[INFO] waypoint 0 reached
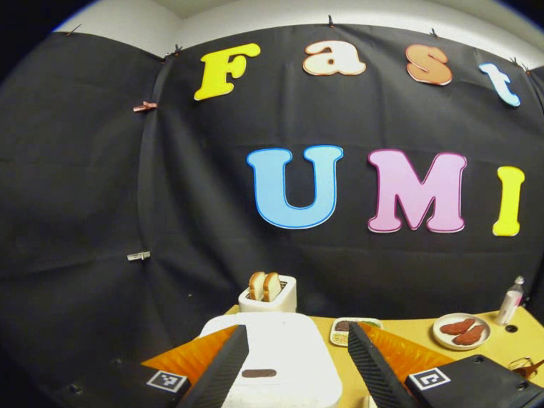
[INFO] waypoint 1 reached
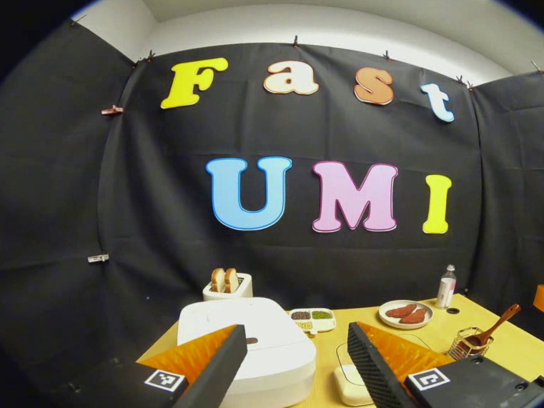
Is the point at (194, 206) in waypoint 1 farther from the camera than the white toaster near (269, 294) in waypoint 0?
Yes
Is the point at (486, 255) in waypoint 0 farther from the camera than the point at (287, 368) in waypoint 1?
Yes
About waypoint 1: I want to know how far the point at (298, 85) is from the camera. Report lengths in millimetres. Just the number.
882
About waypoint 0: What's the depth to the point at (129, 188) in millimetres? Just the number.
818
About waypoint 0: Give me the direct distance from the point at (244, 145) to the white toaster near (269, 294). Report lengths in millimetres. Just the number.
583
